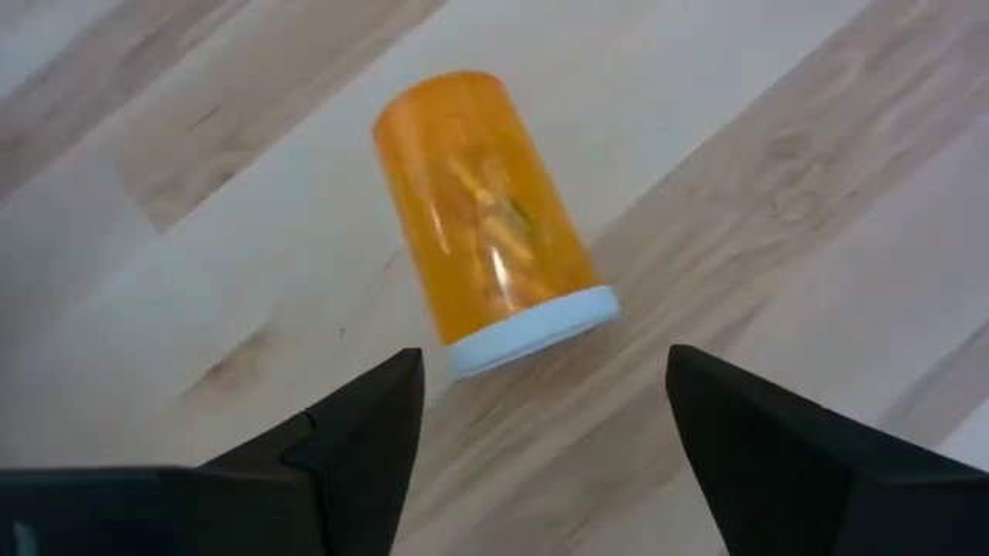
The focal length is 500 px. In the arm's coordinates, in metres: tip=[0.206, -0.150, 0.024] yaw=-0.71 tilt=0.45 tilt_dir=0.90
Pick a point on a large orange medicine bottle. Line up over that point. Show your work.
Large orange medicine bottle: pixel (487, 216)
Going straight down, the gripper lands at: (536, 361)
Error right in the picture ≈ -0.012 m
Error up in the picture ≈ 0.034 m
Picture right, in the arm's axes = (cos(yaw), sin(yaw)) = (cos(-0.71), sin(-0.71)) = (0.758, -0.652)
Picture up, in the arm's axes = (-sin(yaw), cos(yaw)) = (0.652, 0.758)
Move = error right × picture right + error up × picture up = -0.012 × (0.758, -0.652) + 0.034 × (0.652, 0.758) = (0.013, 0.034) m
New position = tip + move = (0.206, -0.150) + (0.013, 0.034) = (0.219, -0.116) m
Distance to move = √(0.013² + 0.034²) = 0.036 m
Lined up to begin with (within 0.02 m)? 0.036 ≥ 0.02, so no
